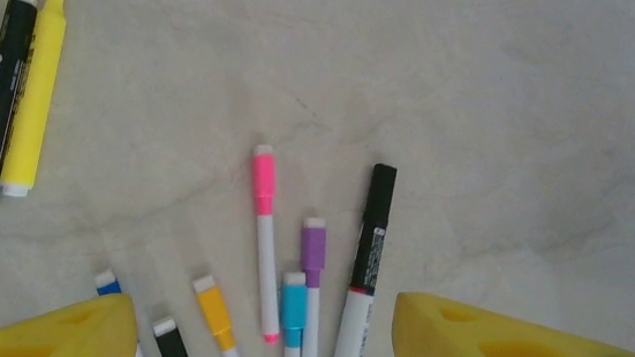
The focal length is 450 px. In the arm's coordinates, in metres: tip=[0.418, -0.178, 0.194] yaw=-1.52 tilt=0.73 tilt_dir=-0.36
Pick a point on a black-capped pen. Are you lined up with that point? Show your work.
Black-capped pen: pixel (174, 355)
Where the gripper would land if lowered vertically: (159, 269)
Error right in the image ≈ 0.008 m
Error up in the image ≈ -0.043 m
Image right, in the arm's axes = (cos(yaw), sin(yaw)) = (cos(-1.52), sin(-1.52)) = (0.051, -0.999)
Image up, in the arm's axes = (-sin(yaw), cos(yaw)) = (0.999, 0.051)
Move = error right * image right + error up * image up = 0.008 * (0.051, -0.999) + (-0.043) * (0.999, 0.051) = (-0.043, -0.010) m
Goal = tip + move = (0.418, -0.178) + (-0.043, -0.010) = (0.375, -0.188) m
Length of the move = sqrt((-0.043)^2 + (-0.010)^2) = 0.044 m
Lined up (within 0.02 m)? 0.044 >= 0.02, so no
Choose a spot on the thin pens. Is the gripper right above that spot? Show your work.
Thin pens: pixel (267, 272)
Where the gripper would land if lowered vertically: (159, 269)
Error right in the image ≈ 0.060 m
Error up in the image ≈ -0.003 m
Image right, in the arm's axes = (cos(yaw), sin(yaw)) = (cos(-1.52), sin(-1.52)) = (0.051, -0.999)
Image up, in the arm's axes = (-sin(yaw), cos(yaw)) = (0.999, 0.051)
Move = error right * image right + error up * image up = 0.060 * (0.051, -0.999) + (-0.003) * (0.999, 0.051) = (0.000, -0.060) m
Goal = tip + move = (0.418, -0.178) + (0.000, -0.060) = (0.418, -0.238) m
Length of the move = sqrt(0.000^2 + (-0.060)^2) = 0.060 m
Lined up (within 0.02 m)? 0.060 >= 0.02, so no
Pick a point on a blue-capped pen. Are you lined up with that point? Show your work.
Blue-capped pen: pixel (107, 281)
Where the gripper would land if lowered vertically: (159, 269)
Error right in the image ≈ -0.027 m
Error up in the image ≈ -0.006 m
Image right, in the arm's axes = (cos(yaw), sin(yaw)) = (cos(-1.52), sin(-1.52)) = (0.051, -0.999)
Image up, in the arm's axes = (-sin(yaw), cos(yaw)) = (0.999, 0.051)
Move = error right * image right + error up * image up = -0.027 * (0.051, -0.999) + (-0.006) * (0.999, 0.051) = (-0.007, 0.027) m
Goal = tip + move = (0.418, -0.178) + (-0.007, 0.027) = (0.411, -0.151) m
Length of the move = sqrt((-0.007)^2 + 0.027^2) = 0.028 m
Lined up (within 0.02 m)? 0.028 >= 0.02, so no
